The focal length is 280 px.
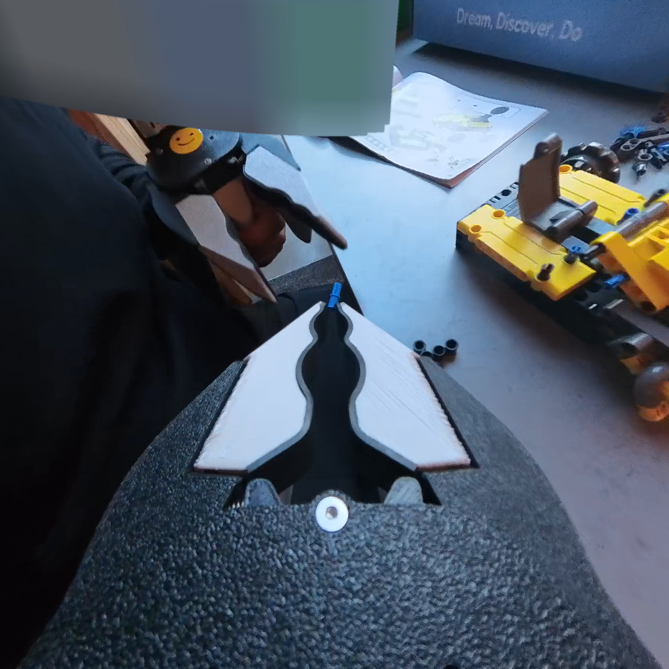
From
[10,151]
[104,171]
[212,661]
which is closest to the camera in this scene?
[212,661]

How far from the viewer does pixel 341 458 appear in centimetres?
23.6

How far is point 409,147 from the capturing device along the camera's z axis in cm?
27.9

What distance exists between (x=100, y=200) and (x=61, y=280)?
0.08 m

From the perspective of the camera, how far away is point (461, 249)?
202mm

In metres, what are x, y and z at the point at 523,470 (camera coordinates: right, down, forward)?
(0.042, 0.031, 0.063)

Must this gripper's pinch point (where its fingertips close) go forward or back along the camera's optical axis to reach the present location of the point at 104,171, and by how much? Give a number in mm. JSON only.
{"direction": "forward", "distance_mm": 72}

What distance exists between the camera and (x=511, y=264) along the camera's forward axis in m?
0.15

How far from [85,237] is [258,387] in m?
0.19

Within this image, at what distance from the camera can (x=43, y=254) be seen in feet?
0.53

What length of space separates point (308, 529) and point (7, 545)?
0.16 meters

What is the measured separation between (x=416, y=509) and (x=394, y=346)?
5.9 cm

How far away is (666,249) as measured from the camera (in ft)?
0.38

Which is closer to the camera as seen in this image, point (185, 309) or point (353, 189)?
point (185, 309)

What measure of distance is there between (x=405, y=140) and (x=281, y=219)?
158 mm

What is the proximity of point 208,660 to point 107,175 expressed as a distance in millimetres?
302

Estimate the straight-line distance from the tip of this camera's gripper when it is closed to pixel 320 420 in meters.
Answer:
0.13

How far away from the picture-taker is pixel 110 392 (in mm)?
168

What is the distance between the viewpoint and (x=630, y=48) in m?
0.22

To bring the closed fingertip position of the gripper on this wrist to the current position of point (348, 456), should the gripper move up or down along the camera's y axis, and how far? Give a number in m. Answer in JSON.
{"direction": "down", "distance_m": 0.116}

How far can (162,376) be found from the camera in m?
0.20

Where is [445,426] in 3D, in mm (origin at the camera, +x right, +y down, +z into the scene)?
(29, 24, 73)

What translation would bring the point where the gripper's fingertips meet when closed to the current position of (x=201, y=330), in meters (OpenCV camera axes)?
(-0.120, 0.011, 0.100)

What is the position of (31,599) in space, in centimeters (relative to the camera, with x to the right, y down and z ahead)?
(-13.4, 11.7, 12.4)

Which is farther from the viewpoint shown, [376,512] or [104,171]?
[104,171]

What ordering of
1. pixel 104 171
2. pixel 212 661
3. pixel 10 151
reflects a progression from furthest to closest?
pixel 104 171, pixel 10 151, pixel 212 661
